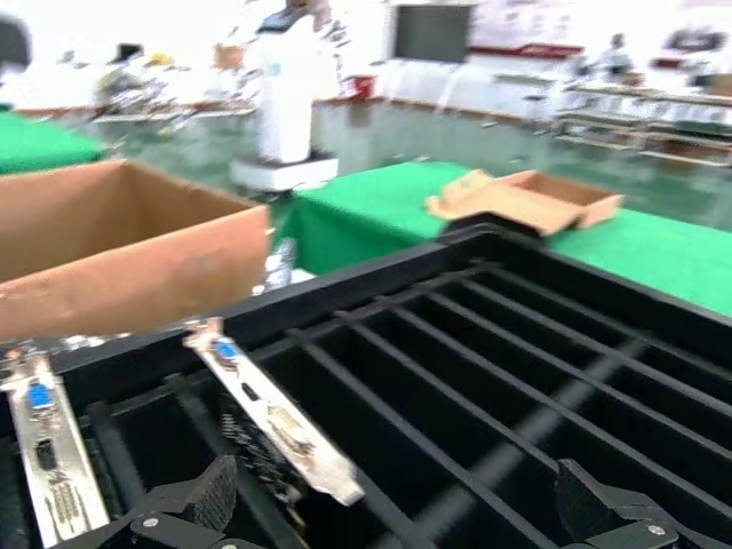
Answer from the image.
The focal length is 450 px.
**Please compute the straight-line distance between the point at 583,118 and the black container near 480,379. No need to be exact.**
5.6 m

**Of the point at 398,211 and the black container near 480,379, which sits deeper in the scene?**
The point at 398,211

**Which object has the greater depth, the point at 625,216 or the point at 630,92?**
The point at 630,92

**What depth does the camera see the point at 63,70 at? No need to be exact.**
4.2 m

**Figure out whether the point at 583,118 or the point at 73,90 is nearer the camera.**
The point at 73,90

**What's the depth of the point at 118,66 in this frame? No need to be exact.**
4.4 m

